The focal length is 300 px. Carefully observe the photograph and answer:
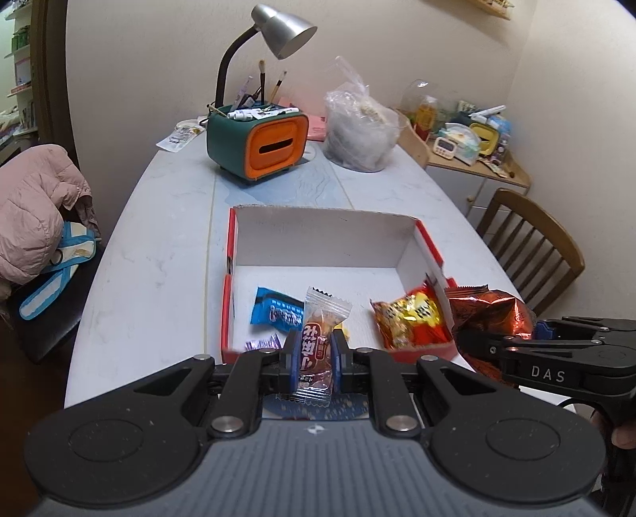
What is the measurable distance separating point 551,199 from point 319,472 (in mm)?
1326

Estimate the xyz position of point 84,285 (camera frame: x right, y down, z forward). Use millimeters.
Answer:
(-667, 59, 672)

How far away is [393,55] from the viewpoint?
2.829ft

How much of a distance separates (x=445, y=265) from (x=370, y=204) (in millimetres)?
213

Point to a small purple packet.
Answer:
(260, 343)

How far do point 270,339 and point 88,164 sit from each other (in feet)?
3.705

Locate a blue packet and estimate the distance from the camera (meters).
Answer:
(276, 312), 0.357 meters

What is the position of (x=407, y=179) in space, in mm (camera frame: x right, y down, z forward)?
(256, -235, 773)

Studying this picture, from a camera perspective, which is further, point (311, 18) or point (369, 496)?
point (311, 18)

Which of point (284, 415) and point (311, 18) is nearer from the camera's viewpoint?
point (284, 415)

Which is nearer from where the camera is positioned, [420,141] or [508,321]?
[508,321]

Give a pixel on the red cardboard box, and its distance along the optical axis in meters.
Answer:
[233, 254], 0.329 meters

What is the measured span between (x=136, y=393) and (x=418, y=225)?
0.431 meters

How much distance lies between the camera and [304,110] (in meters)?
0.979

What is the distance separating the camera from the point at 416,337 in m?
0.346

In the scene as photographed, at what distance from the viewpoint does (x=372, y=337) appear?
395 millimetres

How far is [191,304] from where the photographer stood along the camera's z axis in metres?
0.382

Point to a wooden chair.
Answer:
(533, 242)

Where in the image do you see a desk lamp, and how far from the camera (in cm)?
(284,34), 55.9 cm

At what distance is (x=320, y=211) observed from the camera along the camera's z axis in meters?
0.404

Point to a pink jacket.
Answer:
(33,210)

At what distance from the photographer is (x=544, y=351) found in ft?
0.419

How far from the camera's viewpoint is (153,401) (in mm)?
62
